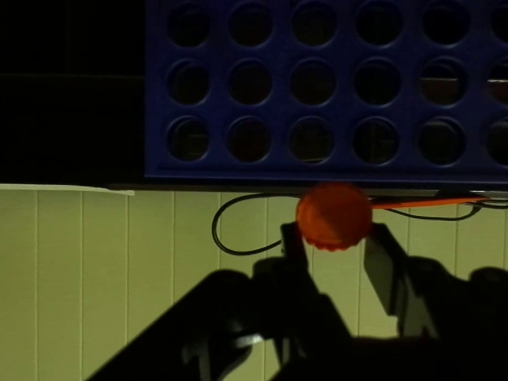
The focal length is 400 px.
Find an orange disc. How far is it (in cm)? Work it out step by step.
Pixel: (333, 210)
Edges: (296, 217), (371, 217)
Apparent size = 371 − 296 = 75 px
Actual size ≈ 3.0 cm
Depth = focal length × actual size ÷ apparent size = 400 × 3.0 ÷ 75 = 16.0 cm
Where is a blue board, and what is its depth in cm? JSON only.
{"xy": [424, 94], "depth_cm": 21.8}
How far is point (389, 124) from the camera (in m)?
0.214
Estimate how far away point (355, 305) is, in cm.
69.0
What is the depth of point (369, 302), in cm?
68.8
